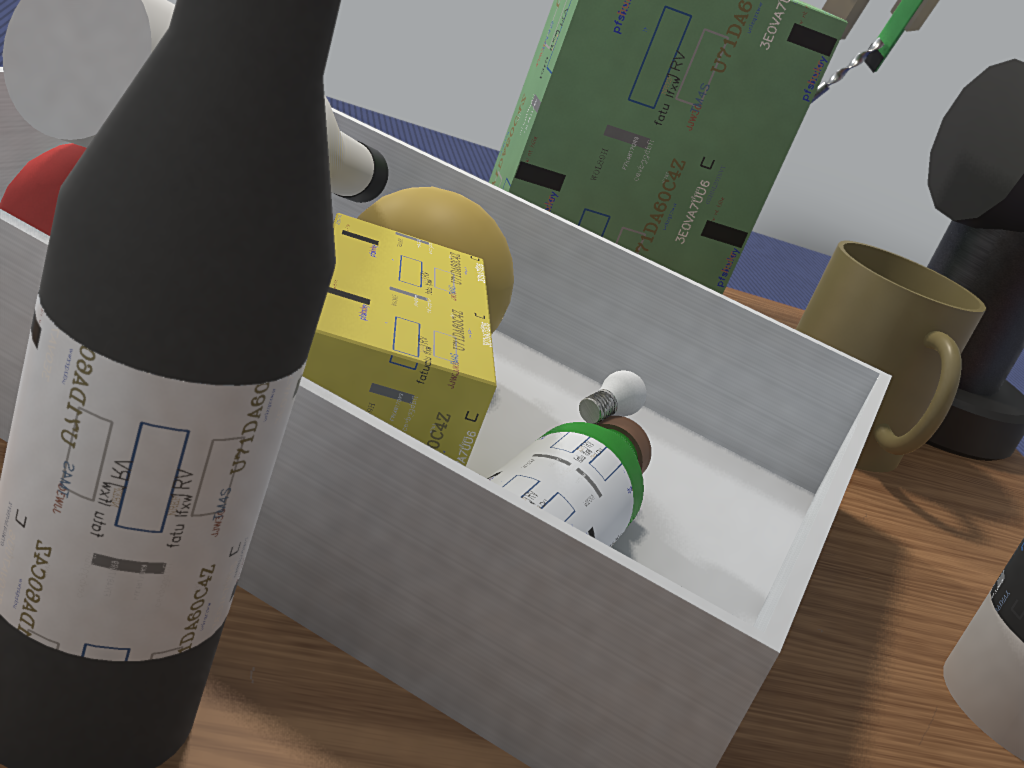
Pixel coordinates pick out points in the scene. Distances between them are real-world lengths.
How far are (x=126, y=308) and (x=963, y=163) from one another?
0.619 m

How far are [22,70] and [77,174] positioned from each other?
19.2 cm

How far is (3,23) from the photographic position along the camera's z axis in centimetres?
420.2

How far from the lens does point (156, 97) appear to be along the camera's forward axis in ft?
0.743

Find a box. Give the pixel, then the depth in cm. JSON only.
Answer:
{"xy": [665, 121], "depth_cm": 70.0}

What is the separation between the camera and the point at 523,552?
326mm

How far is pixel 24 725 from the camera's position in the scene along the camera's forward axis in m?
0.274

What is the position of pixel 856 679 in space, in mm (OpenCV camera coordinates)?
(135, 116, 453)

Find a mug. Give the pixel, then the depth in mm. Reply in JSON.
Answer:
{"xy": [895, 340], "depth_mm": 624}

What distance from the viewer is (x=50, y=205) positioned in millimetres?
435

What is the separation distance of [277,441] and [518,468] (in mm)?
146

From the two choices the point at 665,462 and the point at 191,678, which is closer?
the point at 191,678

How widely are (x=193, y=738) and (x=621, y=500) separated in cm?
17.9

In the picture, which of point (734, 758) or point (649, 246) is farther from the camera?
point (649, 246)

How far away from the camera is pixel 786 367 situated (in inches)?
22.96

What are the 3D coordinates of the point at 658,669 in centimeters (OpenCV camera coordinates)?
(4.0, 7.9, 31.9)

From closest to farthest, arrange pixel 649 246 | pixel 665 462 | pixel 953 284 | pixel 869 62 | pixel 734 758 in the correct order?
pixel 734 758
pixel 665 462
pixel 953 284
pixel 649 246
pixel 869 62

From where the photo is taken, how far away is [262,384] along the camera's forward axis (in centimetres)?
24.8

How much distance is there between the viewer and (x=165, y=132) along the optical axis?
8.85 inches
